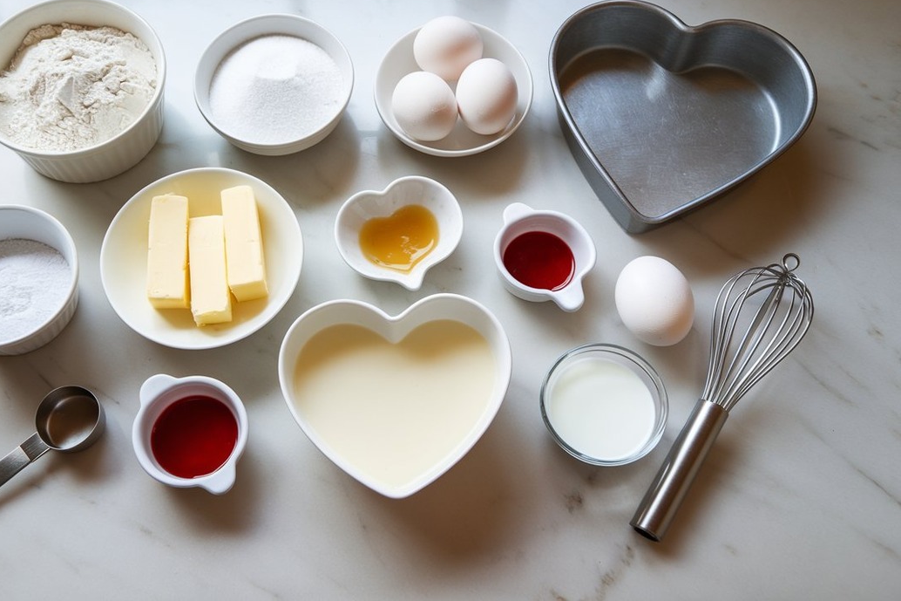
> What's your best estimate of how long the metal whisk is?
around 23.0 cm
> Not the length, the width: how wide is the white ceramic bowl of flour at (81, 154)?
Approximately 14.6 cm.
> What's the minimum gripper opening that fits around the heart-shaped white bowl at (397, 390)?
15.3 cm, roughly.
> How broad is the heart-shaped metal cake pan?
About 20.8 cm.
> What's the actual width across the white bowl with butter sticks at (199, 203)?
Best guess: 14.9 cm.
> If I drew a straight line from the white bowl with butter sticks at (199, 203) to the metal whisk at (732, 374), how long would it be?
Around 41.0 cm.
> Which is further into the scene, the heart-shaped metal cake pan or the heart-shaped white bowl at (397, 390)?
The heart-shaped metal cake pan is further away.
